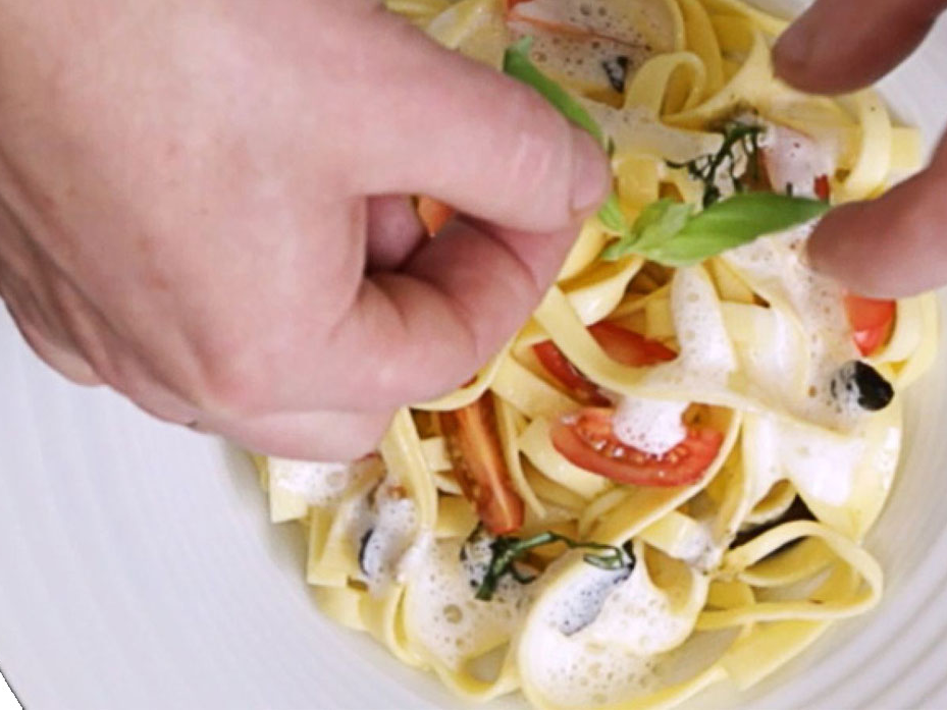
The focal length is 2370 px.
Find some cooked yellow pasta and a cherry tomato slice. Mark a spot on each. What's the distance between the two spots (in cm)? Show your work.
Cooked yellow pasta: pixel (638, 379), depth ≈ 46.9 cm
Cherry tomato slice: pixel (628, 460), depth ≈ 47.3 cm
Offset in the image plane ≈ 1.7 cm
Depth offset = 47.3 - 46.9 = 0.4 cm
Distance = √(offset in the image plane² + depth offset²) = √(1.7² + 0.4²) = 1.7 cm
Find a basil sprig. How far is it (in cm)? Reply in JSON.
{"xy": [668, 214], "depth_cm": 43.8}
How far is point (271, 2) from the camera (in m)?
0.343
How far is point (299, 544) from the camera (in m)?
0.490
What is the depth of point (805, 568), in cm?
48.4
